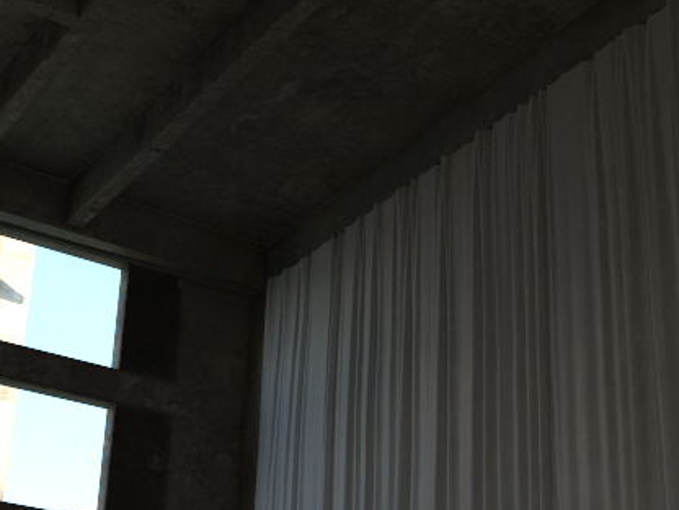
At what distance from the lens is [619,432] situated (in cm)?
1120

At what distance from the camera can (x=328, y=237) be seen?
16.7 meters

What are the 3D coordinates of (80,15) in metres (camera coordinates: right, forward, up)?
(-2.24, 13.09, 2.07)

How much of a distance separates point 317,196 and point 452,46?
11.0 feet

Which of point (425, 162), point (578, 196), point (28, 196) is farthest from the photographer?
point (28, 196)

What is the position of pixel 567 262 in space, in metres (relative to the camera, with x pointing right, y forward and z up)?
(1.98, 12.42, -0.06)

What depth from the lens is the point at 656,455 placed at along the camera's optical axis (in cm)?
1079

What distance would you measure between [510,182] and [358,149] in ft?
9.34

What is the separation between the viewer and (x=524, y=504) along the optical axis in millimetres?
11973

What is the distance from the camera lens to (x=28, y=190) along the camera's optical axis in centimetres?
1654

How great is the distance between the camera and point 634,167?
474 inches

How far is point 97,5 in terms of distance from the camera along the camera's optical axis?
1293 centimetres

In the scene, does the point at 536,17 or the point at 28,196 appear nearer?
the point at 536,17

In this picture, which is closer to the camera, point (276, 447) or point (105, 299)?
point (276, 447)

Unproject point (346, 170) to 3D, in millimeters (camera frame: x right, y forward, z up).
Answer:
(96, 16332, 932)

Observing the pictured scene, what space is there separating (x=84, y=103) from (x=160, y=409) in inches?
144

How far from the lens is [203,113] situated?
47.2 ft

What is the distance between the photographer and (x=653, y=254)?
11.4m

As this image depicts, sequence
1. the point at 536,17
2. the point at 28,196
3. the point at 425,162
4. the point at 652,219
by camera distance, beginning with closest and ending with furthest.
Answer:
the point at 652,219 < the point at 536,17 < the point at 425,162 < the point at 28,196

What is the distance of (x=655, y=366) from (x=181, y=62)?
236 inches

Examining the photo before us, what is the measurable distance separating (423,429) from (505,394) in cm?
128

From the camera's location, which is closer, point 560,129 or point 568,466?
point 568,466

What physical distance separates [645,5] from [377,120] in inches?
140
